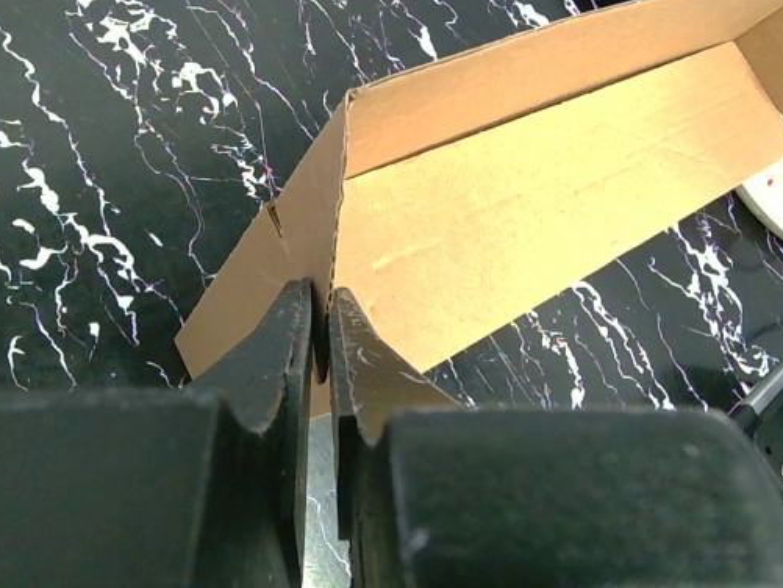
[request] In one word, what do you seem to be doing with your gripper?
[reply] Gripping
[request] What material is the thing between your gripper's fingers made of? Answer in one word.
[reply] Cardboard
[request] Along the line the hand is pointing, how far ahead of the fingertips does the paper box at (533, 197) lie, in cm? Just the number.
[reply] 6.2
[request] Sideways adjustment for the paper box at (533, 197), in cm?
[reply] 7.2 right
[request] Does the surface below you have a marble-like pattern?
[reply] Yes, it does.
